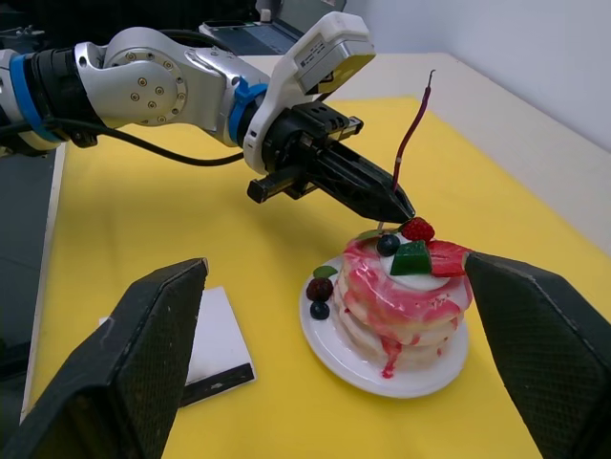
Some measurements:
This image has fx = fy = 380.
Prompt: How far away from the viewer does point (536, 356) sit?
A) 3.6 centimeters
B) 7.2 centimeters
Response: B

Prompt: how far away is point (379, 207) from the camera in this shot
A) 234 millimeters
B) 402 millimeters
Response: A

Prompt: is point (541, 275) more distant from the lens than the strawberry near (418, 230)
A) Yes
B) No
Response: B

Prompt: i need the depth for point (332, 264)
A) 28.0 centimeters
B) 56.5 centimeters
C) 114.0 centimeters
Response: A

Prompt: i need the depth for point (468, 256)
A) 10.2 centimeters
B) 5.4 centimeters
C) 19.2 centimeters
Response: A

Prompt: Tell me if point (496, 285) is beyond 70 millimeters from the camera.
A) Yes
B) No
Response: A

